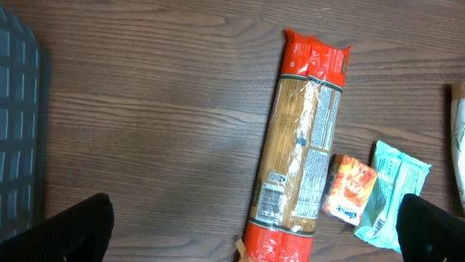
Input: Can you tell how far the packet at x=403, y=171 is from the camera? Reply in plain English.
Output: Seen from the camera, the packet at x=403, y=171 lies at a depth of 13.7 inches.
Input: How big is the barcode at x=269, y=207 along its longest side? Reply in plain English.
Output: The longest measurement of the barcode at x=269, y=207 is around 1.7 inches.
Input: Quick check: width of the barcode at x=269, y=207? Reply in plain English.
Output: The real width of the barcode at x=269, y=207 is roughly 1.0 inches.
